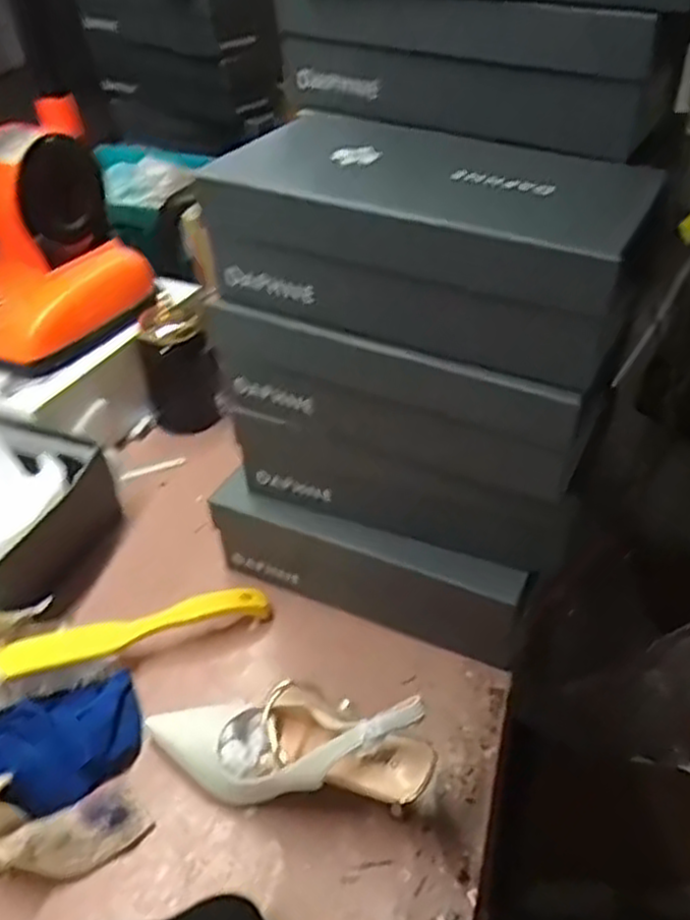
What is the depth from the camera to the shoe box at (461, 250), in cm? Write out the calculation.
Opposite edges: (198, 171), (637, 285)
Actual size across the line of sight ≈ 32.8 cm
Apparent size = √((637 − 198)² + (285 − 171)²) = 454 px
Focal length ≈ 770 px
Distance from the camera = focal length × actual size ÷ apparent size = 770 × 32.8 ÷ 454 = 55.6 cm
